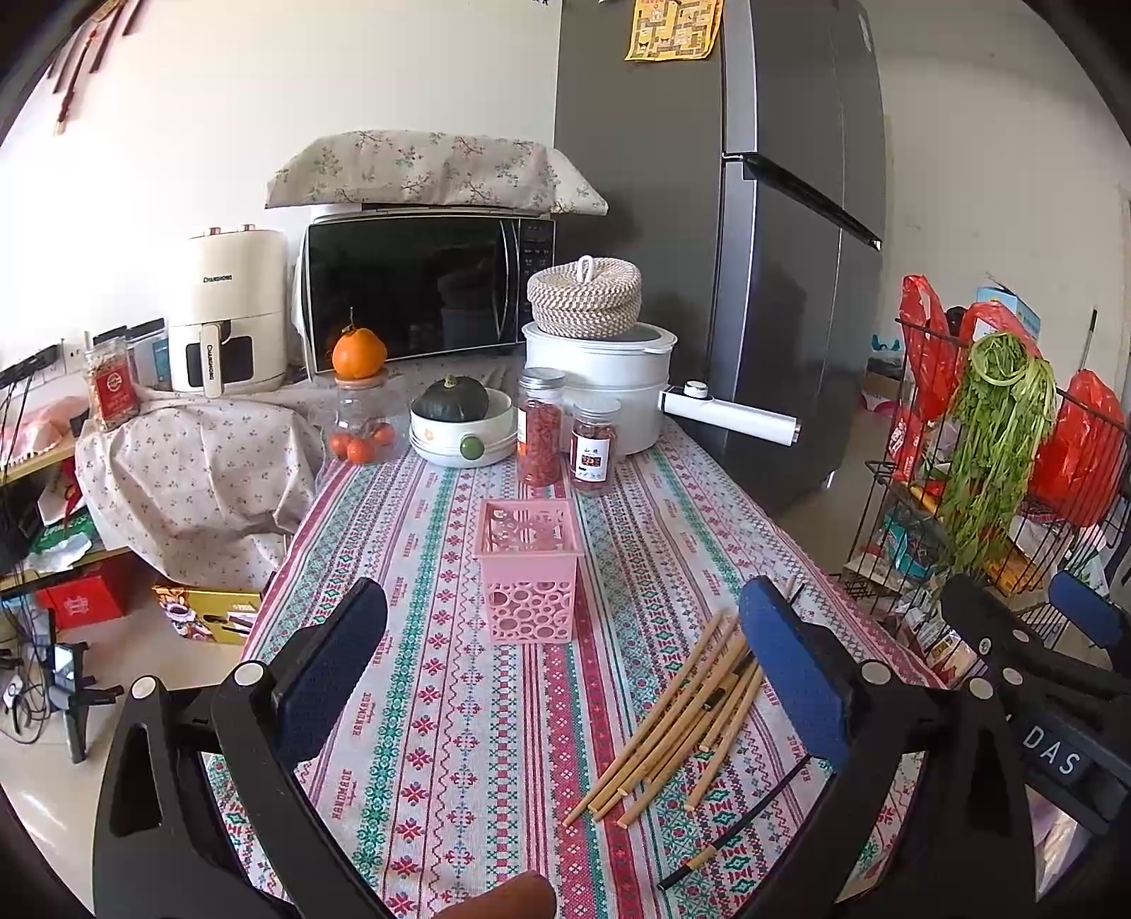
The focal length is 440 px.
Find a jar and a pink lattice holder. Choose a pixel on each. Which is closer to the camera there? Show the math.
Jar: pixel (539, 384), depth ≈ 52.7 cm
Pink lattice holder: pixel (516, 598), depth ≈ 31.8 cm
Depths: 31.8 < 52.7
Closer to the camera: pink lattice holder
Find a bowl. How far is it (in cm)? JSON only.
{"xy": [445, 438], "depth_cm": 56.7}
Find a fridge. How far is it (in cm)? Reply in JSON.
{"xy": [740, 170], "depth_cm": 57.2}
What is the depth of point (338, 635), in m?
0.081
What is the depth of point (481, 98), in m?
0.798
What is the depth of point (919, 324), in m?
0.361
